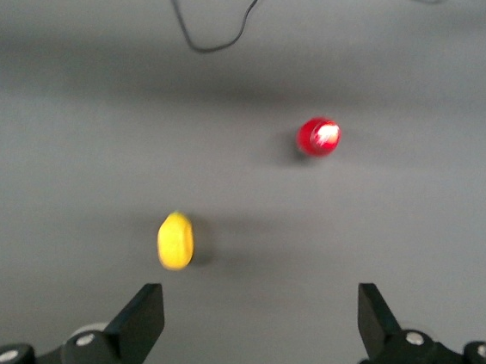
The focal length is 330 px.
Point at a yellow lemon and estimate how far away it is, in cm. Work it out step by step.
Pixel: (175, 236)
Opposite edges: (175, 212), (175, 269)
Size in pixels = 269 - 212 = 57 px
Physical size ≈ 8.8 cm
Distance from the camera = focal length × physical size / size in pixels = 330 × 8.8 / 57 = 50.9 cm
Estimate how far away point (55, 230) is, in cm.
54.5
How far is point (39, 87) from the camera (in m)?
0.525
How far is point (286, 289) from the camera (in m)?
0.555
